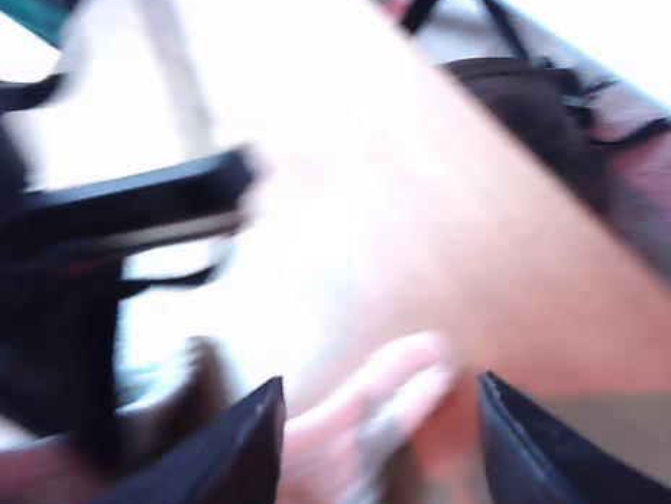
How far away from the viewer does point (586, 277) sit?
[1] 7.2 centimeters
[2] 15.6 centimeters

[2]

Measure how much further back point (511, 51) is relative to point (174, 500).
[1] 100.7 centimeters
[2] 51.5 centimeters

[1]

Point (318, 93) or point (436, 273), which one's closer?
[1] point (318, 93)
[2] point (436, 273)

[2]

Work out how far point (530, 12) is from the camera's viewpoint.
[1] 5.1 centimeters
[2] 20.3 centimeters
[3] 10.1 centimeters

[2]

